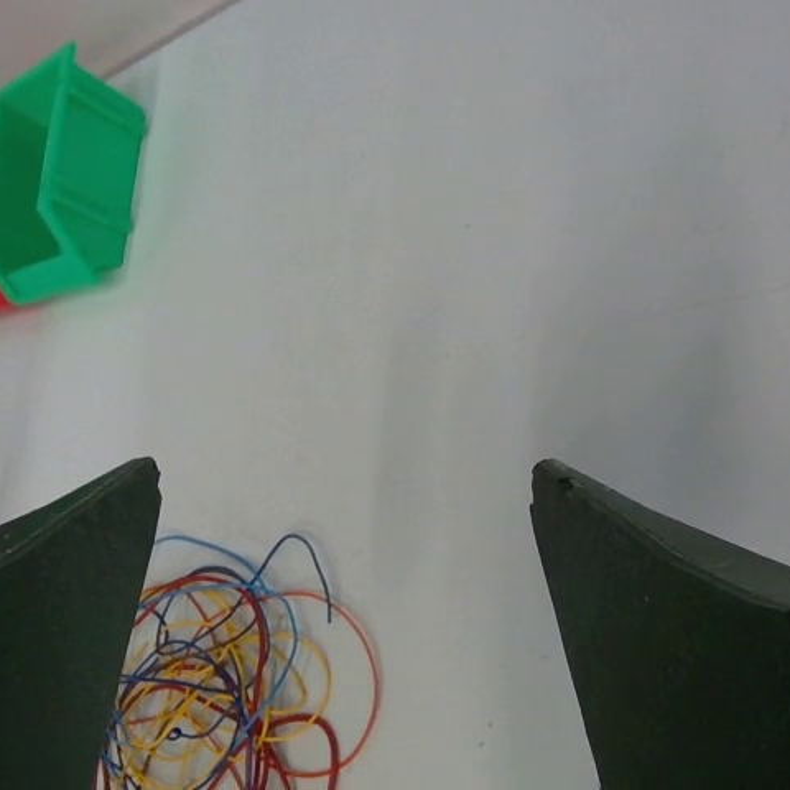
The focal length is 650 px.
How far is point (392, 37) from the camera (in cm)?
40.0
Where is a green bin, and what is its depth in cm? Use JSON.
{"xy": [50, 214], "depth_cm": 46.1}
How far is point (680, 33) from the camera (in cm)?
29.1
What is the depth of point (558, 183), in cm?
31.2
